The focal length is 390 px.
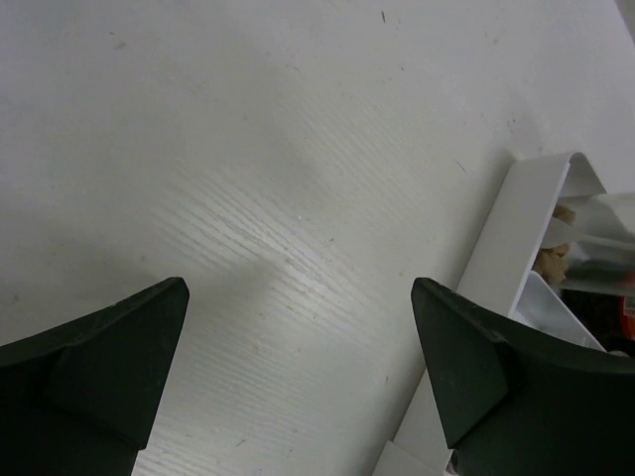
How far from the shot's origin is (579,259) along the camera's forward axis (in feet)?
0.79

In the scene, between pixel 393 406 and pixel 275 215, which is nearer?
pixel 275 215

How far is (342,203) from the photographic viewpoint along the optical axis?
0.21m

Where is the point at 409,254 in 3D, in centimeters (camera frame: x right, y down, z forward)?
(6.1, 0.7, 23.8)

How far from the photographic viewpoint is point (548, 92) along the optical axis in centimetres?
31.3

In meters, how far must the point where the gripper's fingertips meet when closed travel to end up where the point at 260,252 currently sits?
0.04

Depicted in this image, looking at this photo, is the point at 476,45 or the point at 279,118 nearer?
the point at 279,118

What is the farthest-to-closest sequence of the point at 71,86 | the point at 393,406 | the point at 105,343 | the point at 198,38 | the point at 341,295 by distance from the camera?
1. the point at 393,406
2. the point at 341,295
3. the point at 198,38
4. the point at 71,86
5. the point at 105,343

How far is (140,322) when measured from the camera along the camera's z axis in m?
0.11

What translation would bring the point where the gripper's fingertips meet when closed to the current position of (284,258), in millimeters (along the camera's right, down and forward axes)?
(-8, -9, 45)

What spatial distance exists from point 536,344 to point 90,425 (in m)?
0.10

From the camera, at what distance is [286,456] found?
19.8 centimetres

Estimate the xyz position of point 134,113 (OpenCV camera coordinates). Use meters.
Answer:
(-0.073, -0.054, 0.159)

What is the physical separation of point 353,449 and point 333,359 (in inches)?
2.22

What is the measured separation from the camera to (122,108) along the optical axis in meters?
0.16

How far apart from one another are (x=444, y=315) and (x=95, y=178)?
138 mm

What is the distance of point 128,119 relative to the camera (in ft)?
0.52

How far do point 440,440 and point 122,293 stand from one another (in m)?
0.18

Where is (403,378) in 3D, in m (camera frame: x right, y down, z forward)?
(0.057, 0.083, 0.237)

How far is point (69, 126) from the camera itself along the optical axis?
0.483 ft

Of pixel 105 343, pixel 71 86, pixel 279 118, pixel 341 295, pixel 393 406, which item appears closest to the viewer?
pixel 105 343

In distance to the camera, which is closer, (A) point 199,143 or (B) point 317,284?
(A) point 199,143

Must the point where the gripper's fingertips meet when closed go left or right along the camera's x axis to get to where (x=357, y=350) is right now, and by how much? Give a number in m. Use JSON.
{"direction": "right", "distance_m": 0.032}

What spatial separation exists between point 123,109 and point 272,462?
17.9 centimetres

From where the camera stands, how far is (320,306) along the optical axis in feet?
0.68

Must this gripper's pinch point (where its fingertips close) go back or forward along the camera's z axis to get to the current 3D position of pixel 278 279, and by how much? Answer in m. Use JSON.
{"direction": "forward", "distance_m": 0.044}

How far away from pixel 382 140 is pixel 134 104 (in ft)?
0.44
